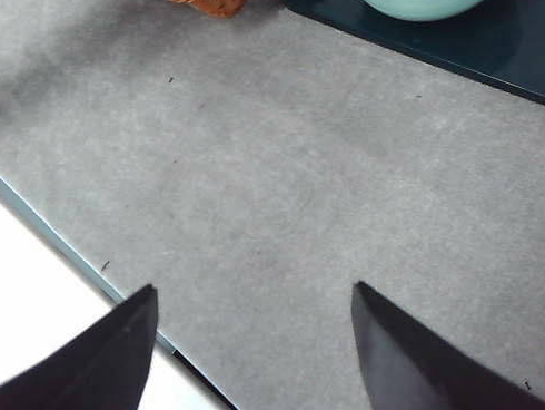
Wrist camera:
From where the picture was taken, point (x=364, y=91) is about 0.347 metres away.
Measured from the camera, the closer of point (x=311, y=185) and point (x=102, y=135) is point (x=311, y=185).
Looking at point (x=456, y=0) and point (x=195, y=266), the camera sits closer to point (x=456, y=0).
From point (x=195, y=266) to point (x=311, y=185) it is 0.096 metres.
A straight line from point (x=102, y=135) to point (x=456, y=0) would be 0.282 metres long.
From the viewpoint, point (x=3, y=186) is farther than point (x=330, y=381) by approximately 0.139 metres.
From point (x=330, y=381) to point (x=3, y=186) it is 0.322 metres.
